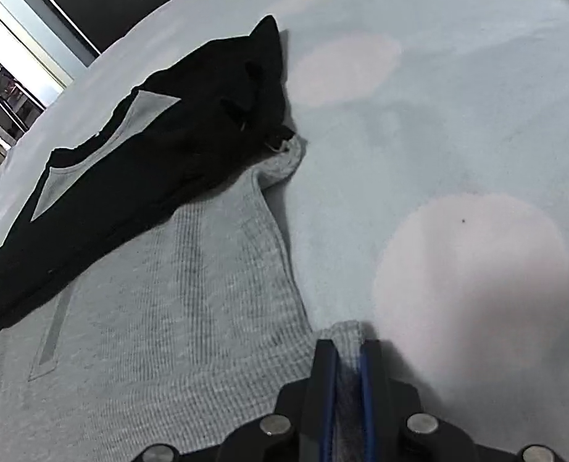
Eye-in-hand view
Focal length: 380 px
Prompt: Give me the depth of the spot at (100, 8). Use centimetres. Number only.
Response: 120.4

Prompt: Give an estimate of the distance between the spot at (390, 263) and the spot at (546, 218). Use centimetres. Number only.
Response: 5.6

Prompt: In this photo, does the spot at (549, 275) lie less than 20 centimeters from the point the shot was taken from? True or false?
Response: True.

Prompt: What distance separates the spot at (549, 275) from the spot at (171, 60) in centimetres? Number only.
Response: 38.7

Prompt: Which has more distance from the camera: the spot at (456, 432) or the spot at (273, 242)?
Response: spot at (273, 242)

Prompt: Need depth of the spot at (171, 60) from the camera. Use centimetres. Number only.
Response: 36.3

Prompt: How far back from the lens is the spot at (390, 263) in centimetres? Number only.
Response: 12.6

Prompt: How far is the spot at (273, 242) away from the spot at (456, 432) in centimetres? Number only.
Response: 10.3

